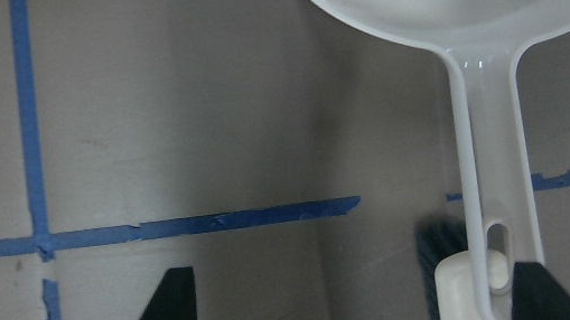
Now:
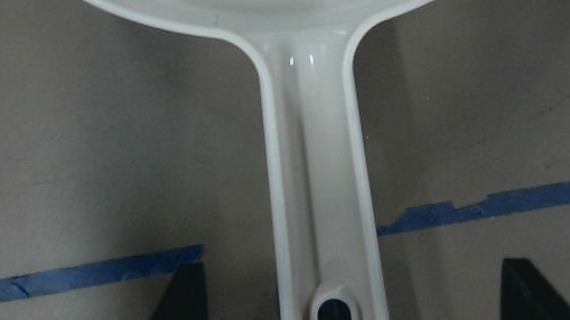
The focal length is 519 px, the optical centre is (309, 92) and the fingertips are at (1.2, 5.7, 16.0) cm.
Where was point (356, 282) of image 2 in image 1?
[509, 216]
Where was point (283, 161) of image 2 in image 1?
[469, 134]
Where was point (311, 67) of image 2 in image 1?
[484, 72]
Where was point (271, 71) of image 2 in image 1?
[461, 73]
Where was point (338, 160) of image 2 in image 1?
[503, 135]
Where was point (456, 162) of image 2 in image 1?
[547, 145]
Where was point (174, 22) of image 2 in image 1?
[387, 33]
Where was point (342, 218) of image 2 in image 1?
[503, 173]
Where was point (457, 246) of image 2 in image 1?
[544, 206]
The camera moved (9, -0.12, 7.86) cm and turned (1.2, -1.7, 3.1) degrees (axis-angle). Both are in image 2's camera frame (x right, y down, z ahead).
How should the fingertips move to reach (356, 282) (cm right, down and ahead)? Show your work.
In image 1: (509, 216)
Lens distortion: small
Without the rotation = (509, 216) rotated by (-1.2, 1.7, -3.1) degrees = (535, 218)
Shift in x = 535 - 356 = 179 px
Pixels from centre = 535 - 309 = 226 px
Depth = (focal length * move right - pixels from centre * move ahead) / shift = (519 * 9 - 226 * 7.86) / 179 = (4671 - 1776.36) / 179 = 2894.64 / 179 = 16.2 cm
Right of the camera = (x - centre x) * depth / focal length = (356 - 309) * 16.2 / 519 = 1.5 cm
Down from the camera = (y - centre y) * depth / focal length = (282 - 92) * 16.2 / 519 = 5.9 cm
From the fingertips = (right, down, depth) - fingertips = (1.5, 5.9, 16.2) - (1.2, 5.7, 16.0) = (0.3, 0.2, 0.2) cm
If I closed now, would that point be between the fingertips? yes
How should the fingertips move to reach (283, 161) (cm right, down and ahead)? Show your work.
In image 1: (469, 134)
Lens distortion: small
Without the rotation = (469, 134) rotated by (-1.2, 1.7, -3.1) degrees = (489, 136)
Shift in x = 489 - 283 = 206 px
Pixels from centre = 489 - 309 = 180 px
Depth = (focal length * move right - pixels from centre * move ahead) / shift = (519 * 9 - 180 * 7.86) / 206 = (4671 - 1414.8) / 206 = 3256.2 / 206 = 15.8 cm
Right of the camera = (x - centre x) * depth / focal length = (283 - 309) * 15.8 / 519 = -0.8 cm
Down from the camera = (y - centre y) * depth / focal length = (161 - 92) * 15.8 / 519 = 2.1 cm
From the fingertips = (right, down, depth) - fingertips = (-0.8, 2.1, 15.8) - (1.2, 5.7, 16.0) = (-2.0, -3.6, -0.2) cm
If I closed now, would that point be between the fingertips? no
